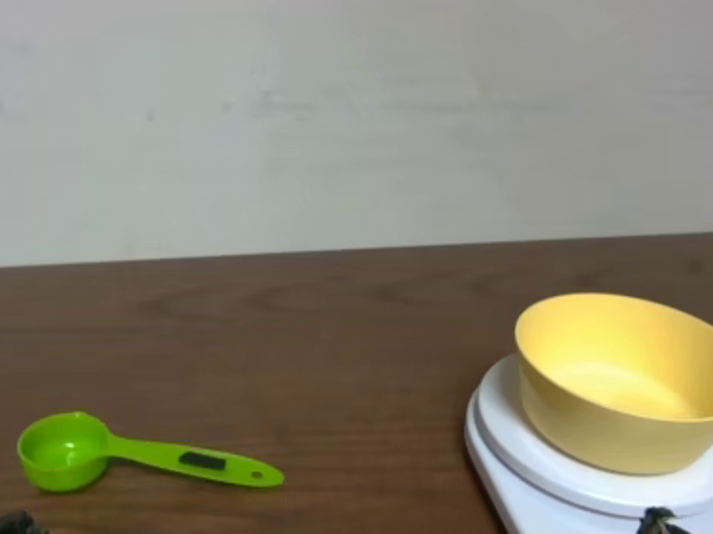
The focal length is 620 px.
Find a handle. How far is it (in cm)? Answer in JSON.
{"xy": [193, 461], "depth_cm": 33.2}
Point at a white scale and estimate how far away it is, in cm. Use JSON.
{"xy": [570, 506], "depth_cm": 29.7}
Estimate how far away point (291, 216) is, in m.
0.606
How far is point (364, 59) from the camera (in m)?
0.547
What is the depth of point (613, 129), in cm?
63.1
